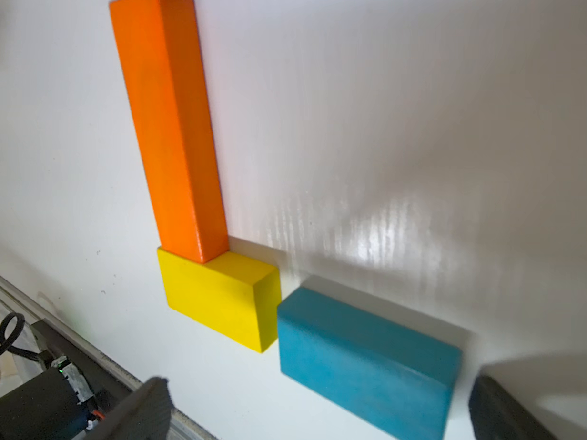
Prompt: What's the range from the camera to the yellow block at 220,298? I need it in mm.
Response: Roughly 128 mm.

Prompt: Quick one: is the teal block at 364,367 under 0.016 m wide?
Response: No.

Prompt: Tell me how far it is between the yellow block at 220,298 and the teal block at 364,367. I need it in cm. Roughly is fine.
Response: Roughly 6 cm.

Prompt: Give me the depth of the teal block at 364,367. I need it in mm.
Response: Roughly 96 mm.

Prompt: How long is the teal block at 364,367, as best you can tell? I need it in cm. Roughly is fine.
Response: Roughly 6 cm.

